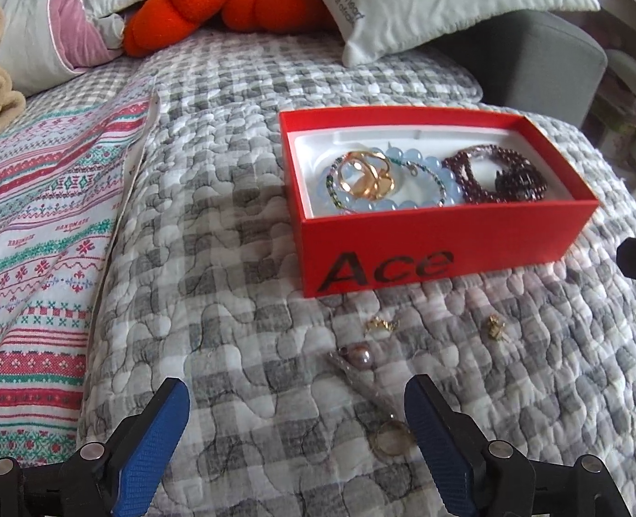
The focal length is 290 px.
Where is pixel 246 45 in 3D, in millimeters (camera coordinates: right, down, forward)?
(-115, -366, 492)

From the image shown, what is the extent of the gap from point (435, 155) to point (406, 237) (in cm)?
8.0

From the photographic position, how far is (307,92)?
0.364 metres

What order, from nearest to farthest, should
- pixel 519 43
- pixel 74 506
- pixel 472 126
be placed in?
pixel 74 506, pixel 472 126, pixel 519 43

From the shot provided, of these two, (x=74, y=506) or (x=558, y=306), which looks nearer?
(x=74, y=506)

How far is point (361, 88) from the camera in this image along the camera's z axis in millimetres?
378

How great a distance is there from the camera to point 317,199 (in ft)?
0.533

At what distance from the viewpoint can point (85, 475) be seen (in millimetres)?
53

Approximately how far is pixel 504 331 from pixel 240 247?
159 millimetres

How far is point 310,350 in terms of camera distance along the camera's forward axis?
159 mm

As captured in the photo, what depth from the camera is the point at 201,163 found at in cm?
25.1

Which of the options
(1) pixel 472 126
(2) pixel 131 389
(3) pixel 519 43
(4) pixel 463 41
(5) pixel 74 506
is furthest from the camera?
(4) pixel 463 41

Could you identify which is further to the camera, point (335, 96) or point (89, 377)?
point (335, 96)

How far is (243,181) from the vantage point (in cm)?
23.5

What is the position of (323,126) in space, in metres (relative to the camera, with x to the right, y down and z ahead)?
(0.004, -0.081, 0.200)

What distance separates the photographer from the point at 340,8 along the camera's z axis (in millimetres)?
381

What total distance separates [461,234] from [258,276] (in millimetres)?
108

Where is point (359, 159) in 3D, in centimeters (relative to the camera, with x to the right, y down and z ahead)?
(2.2, -5.2, 17.3)

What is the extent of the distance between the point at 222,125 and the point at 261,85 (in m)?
0.122

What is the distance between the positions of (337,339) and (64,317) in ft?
0.705

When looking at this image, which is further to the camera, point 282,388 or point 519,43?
point 519,43

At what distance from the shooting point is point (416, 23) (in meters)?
0.351
